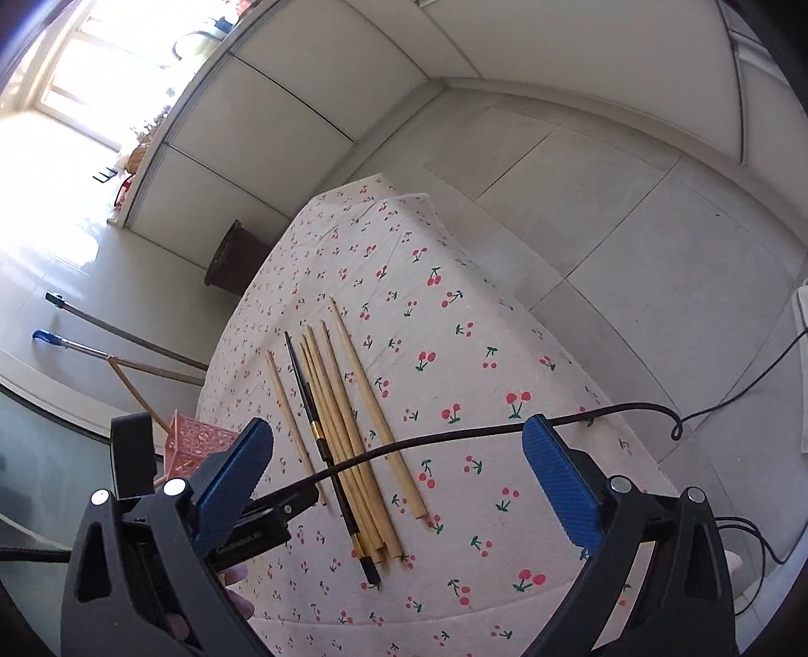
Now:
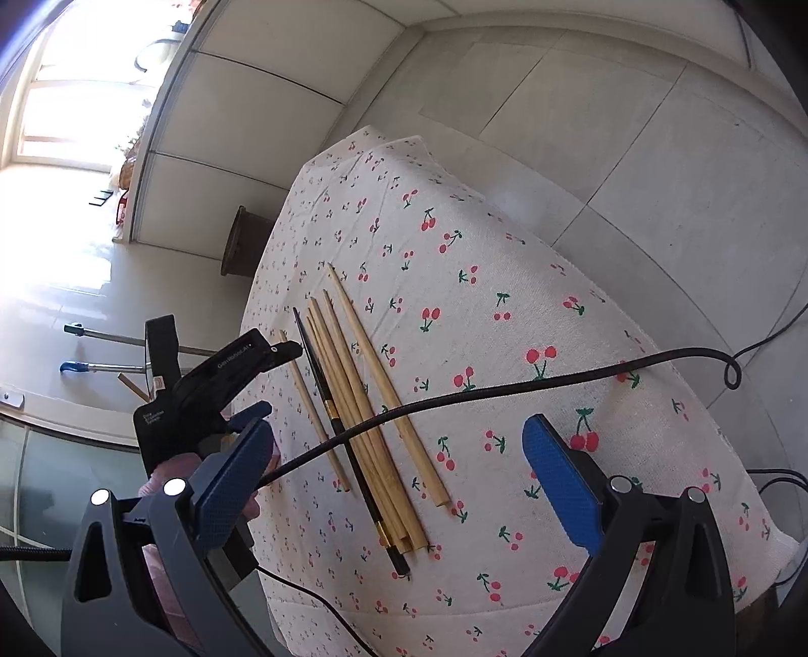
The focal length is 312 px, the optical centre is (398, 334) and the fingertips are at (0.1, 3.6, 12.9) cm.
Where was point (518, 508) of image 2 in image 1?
[490, 520]
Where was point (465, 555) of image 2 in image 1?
[438, 563]
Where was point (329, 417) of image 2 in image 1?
[314, 437]
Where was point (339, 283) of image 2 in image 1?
[339, 317]
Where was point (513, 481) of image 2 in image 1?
[486, 497]
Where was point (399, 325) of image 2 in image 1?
[395, 362]
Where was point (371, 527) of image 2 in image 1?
[345, 539]
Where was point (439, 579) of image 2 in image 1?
[410, 587]
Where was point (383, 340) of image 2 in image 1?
[377, 373]
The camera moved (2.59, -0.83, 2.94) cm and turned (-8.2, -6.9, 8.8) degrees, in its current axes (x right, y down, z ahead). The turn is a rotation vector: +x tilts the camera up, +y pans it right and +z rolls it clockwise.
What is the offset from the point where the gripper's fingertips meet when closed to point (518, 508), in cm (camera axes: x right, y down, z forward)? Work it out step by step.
Match in image 1: (490, 520)
Lens distortion: significant, but it mostly cancels in the depth
Without the rotation = (490, 520) rotated by (8.2, 6.9, -8.8) degrees = (548, 453)
Parallax in y = 453 - 508 = -55 px
Pixels from centre = 453 - 334 = 119 px
Depth = (focal length × move down - pixels from centre × move ahead) / parallax = (312 × (-0.83) - 119 × 2.94) / (-55) = (-258.96 - 349.86) / (-55) = -608.82 / (-55) = 11.1 cm
Right of the camera ≈ 5.1 cm
Down from the camera ≈ 7.4 cm
Offset = (right, down, depth) - fingertips = (5.1, 7.4, 11.1) - (0.1, 3.6, 12.9) = (5.0, 3.8, -1.8) cm
Between the fingers? no
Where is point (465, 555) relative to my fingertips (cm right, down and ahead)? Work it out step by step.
Match in image 1: (438, 563)
Lens distortion: significant, but it mostly cancels in the depth
Without the rotation = (438, 563) rotated by (8.2, 6.9, -8.8) degrees = (501, 495)
Parallax in y = 495 - 555 = -60 px
Pixels from centre = 495 - 334 = 161 px
Depth = (focal length × move down - pixels from centre × move ahead) / parallax = (312 × (-0.83) - 161 × 2.94) / (-60) = (-258.96 - 473.34) / (-60) = -732.3 / (-60) = 12.2 cm
Right of the camera ≈ 3.3 cm
Down from the camera ≈ 10.8 cm
Offset = (right, down, depth) - fingertips = (3.3, 10.8, 12.2) - (0.1, 3.6, 12.9) = (3.2, 7.2, -0.7) cm
Between the fingers? no
